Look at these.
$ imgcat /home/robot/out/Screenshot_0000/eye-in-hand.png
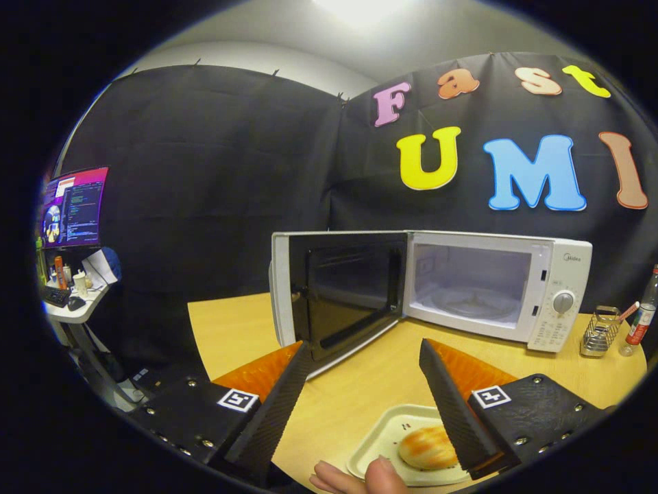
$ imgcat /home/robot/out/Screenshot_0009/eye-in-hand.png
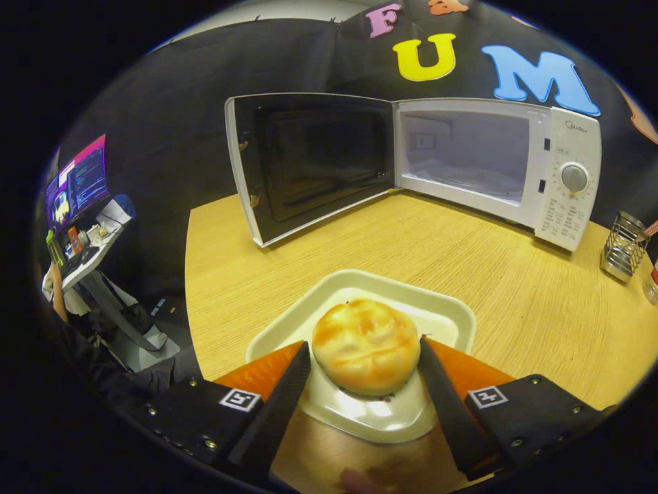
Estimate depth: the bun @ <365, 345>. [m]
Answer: 0.121 m
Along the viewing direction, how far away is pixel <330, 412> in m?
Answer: 0.117 m
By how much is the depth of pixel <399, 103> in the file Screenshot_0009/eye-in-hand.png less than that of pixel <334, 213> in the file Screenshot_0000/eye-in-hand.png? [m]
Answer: 0.845 m
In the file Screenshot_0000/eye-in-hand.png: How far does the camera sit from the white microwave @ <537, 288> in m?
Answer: 0.241 m
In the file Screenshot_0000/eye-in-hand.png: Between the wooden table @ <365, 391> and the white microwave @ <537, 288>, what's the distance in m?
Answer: 0.329 m
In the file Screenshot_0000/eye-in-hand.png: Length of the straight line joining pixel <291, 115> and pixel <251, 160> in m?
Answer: 0.394 m
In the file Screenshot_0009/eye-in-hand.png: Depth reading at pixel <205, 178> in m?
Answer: 0.820 m
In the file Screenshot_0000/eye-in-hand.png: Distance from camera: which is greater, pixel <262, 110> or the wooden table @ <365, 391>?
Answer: pixel <262, 110>
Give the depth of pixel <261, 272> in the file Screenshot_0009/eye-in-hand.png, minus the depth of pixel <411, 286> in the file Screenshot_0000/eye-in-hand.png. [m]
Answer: -0.172 m
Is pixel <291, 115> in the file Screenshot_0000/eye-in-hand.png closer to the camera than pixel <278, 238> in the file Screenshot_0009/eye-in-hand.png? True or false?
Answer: false
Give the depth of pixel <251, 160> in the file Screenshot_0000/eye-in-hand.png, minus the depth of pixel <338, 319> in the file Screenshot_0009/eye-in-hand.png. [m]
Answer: 0.789 m
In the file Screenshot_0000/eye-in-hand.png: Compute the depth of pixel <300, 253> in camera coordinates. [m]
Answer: 0.266 m
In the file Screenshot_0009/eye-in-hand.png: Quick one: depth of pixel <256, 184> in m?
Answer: 0.281 m
